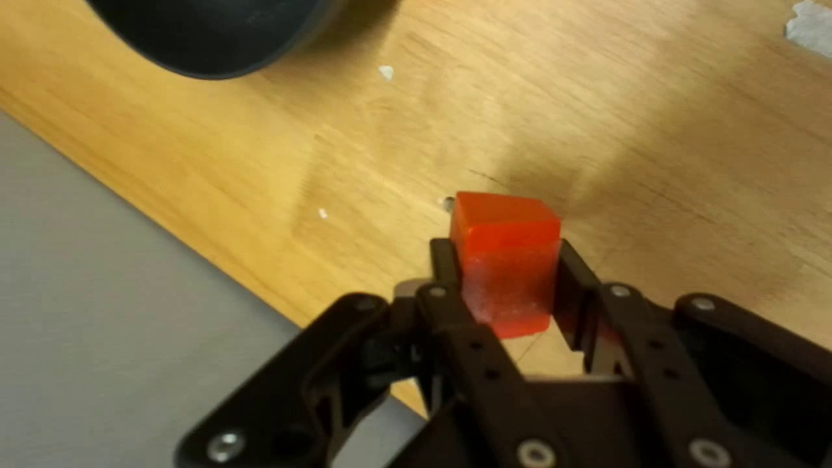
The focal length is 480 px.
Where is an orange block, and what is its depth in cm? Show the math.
Pixel: (505, 223)
Endpoints: (459, 262), (556, 273)
Apparent size = √((556 − 459)² + (273 − 262)²) = 98 px
Physical size ≈ 3.3 cm
Distance from the camera = focal length × physical size ÷ apparent size = 480 × 3.3 ÷ 98 = 16.2 cm
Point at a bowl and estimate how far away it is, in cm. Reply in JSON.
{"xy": [223, 38], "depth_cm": 23.6}
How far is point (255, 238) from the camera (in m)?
0.323
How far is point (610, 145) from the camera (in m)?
0.210
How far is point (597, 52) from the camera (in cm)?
19.8
